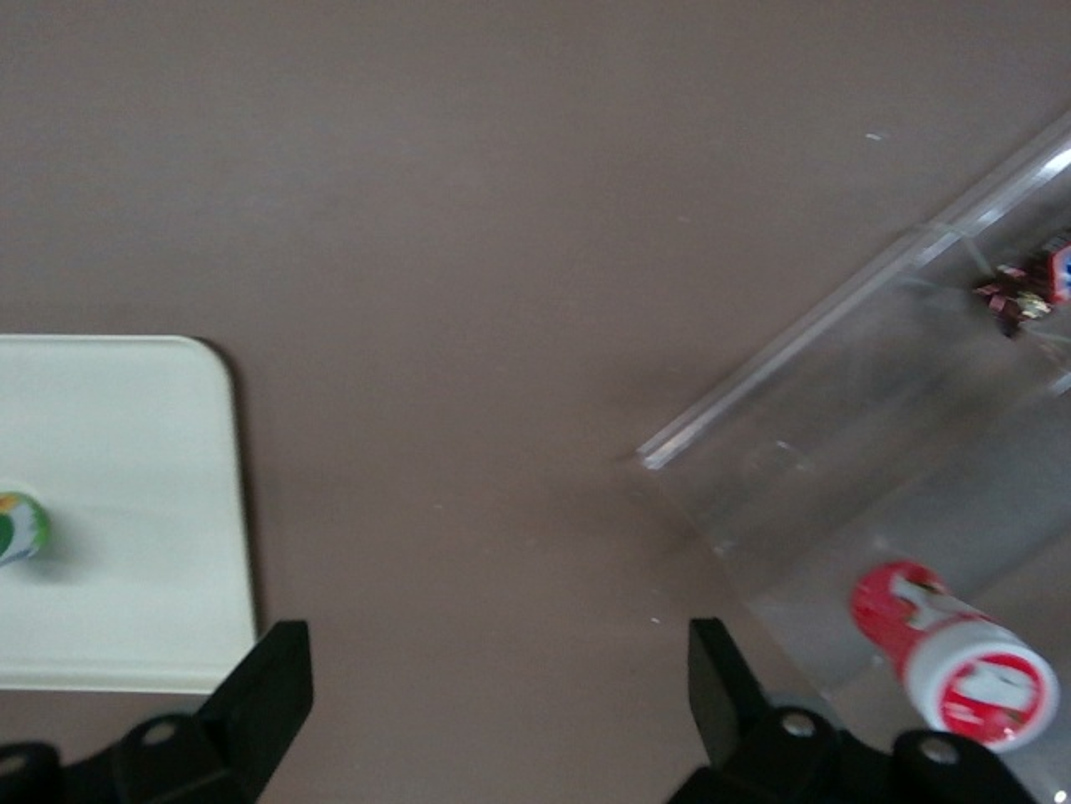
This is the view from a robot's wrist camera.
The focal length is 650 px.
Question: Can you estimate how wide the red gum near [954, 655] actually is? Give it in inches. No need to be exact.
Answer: About 2 inches

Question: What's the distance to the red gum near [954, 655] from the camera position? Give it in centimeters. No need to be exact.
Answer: About 28 centimeters

